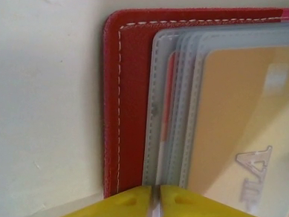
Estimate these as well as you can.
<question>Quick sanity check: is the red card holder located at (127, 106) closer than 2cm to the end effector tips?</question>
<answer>No</answer>
